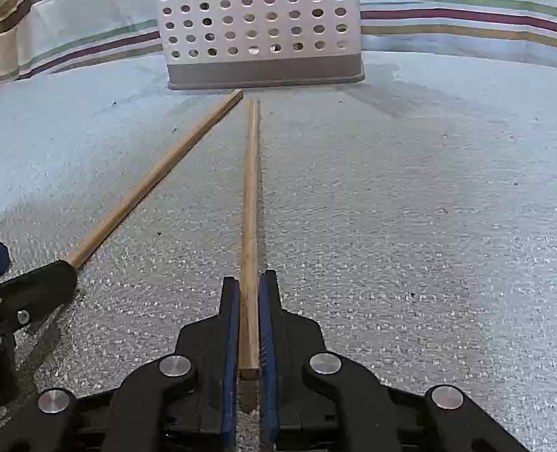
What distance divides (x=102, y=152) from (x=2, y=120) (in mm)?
233

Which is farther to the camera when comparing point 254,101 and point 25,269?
point 254,101

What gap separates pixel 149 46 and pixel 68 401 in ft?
1.986

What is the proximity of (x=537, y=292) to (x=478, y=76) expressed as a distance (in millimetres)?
257

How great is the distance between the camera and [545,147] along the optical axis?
21.1 centimetres

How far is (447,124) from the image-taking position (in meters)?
0.243

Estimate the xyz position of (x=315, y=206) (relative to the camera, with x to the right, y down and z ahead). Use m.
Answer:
(0.018, -0.009, 0.189)

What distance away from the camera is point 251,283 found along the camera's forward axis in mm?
143

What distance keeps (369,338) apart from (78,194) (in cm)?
18.6

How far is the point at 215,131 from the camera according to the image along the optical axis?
0.869ft

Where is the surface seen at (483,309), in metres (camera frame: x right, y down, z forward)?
(0.078, 0.033, 0.132)

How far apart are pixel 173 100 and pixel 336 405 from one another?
1.008 feet

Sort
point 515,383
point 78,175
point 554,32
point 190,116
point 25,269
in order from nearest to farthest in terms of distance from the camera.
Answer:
point 515,383
point 25,269
point 78,175
point 190,116
point 554,32

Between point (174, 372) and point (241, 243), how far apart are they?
0.101m

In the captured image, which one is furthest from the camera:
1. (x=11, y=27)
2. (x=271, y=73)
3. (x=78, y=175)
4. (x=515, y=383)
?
(x=11, y=27)

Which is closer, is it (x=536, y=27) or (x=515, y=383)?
(x=515, y=383)

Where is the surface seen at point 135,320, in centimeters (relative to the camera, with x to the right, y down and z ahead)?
(-5.6, 3.8, 14.5)

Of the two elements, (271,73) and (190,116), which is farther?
(271,73)

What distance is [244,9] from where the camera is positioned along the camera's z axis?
29.1 cm

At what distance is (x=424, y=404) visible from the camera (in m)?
0.069

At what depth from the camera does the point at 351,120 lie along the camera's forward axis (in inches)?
10.13

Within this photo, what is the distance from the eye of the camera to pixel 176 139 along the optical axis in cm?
26.1

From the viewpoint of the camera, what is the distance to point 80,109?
340 millimetres
